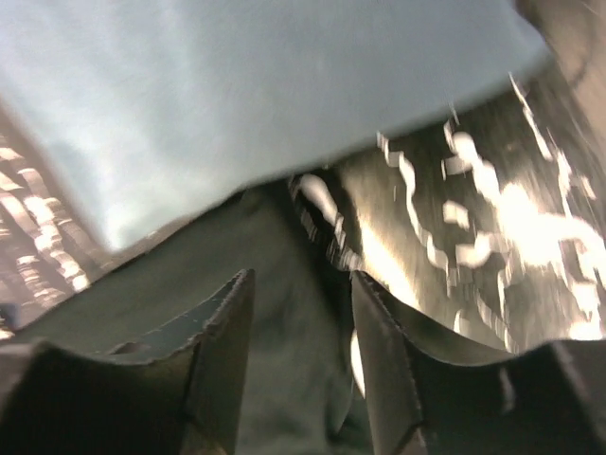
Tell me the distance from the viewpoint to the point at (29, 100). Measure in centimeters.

19.1 centimeters

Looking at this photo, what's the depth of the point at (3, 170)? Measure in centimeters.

26.9 centimeters

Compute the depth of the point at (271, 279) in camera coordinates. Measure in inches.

8.9 inches

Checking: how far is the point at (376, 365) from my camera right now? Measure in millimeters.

103 millimeters

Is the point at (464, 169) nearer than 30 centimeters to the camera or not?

yes

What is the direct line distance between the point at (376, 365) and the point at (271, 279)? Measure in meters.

0.131 meters

